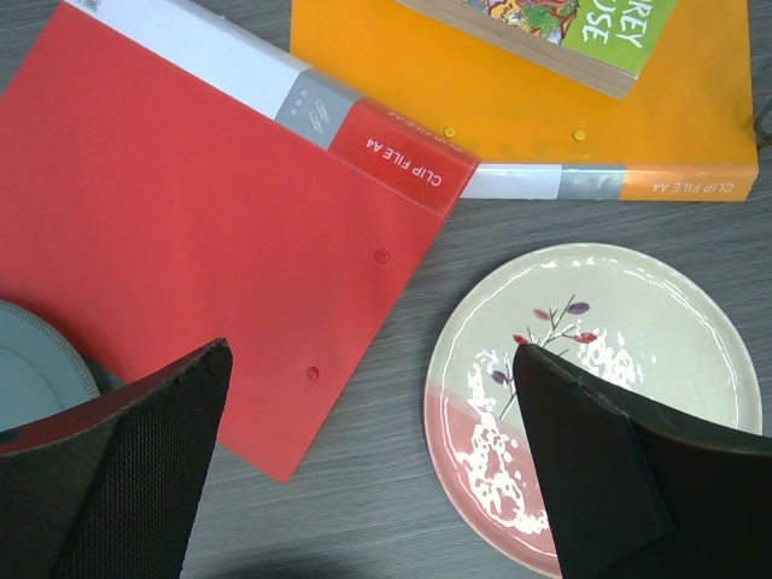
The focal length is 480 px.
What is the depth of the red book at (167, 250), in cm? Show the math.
Actual span ≈ 24.1 cm
Edges: (101, 361), (286, 54)
Span in pixels = sqrt((286 - 101)^2 + (361 - 54)^2) = 358 px
Distance from the camera = focal length * actual span / span in pixels = 480 * 24.1 / 358 = 32.3 cm
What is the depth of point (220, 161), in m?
0.312
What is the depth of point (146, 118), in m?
0.322
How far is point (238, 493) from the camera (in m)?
0.307
